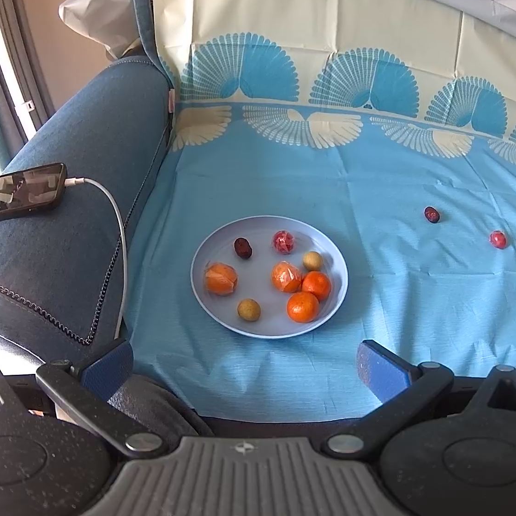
- If you set the white plate at pixel <258, 229> next to the plastic-wrapped orange fruit at pixel <286, 277> on a table, which would be smaller?
- the plastic-wrapped orange fruit
- Compared with the white plate at pixel <258, 229>, which side is the phone on in the image, left or right?
- left
- Horizontal position check: is the red fruit at pixel <499, 241> right or left of the white plate at pixel <258, 229> in the image?
- right
- Which vertical direction in the frame gets the plastic-wrapped orange fruit at pixel <286, 277> over to the phone?
- up
- Could you check if the plastic-wrapped orange fruit at pixel <286, 277> is to the left or right of the red fruit at pixel <499, 241> in this image?
- left
- Does the phone have to move farther from or closer to the camera to get to the white plate at pixel <258, 229>?
- farther
